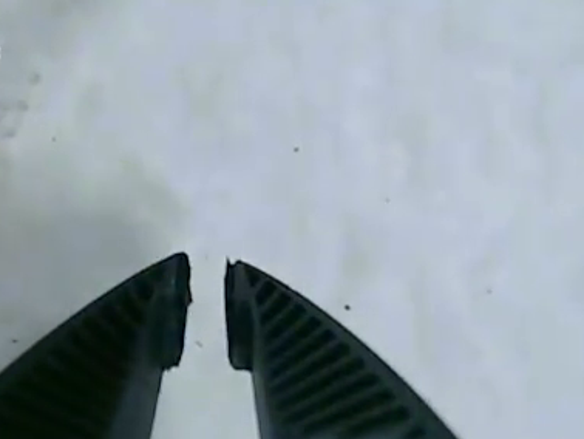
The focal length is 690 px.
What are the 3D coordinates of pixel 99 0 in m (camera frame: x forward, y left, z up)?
(0.170, 0.048, 0.055)

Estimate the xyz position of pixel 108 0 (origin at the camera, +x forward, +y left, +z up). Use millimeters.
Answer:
(171, 46, 55)

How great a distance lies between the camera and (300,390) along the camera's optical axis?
101 millimetres

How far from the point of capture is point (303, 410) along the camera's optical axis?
0.10m

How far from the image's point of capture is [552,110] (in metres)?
0.21

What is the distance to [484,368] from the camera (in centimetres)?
19.7

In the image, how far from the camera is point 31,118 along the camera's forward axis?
0.534 feet

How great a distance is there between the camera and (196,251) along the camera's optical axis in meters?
0.17

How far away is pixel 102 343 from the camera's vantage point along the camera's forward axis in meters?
0.11

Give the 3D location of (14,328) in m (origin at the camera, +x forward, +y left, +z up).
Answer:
(0.158, 0.064, -0.025)

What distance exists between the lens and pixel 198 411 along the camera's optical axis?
17.1 cm

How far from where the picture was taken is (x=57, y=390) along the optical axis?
0.323ft

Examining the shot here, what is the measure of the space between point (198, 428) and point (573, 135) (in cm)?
13.9
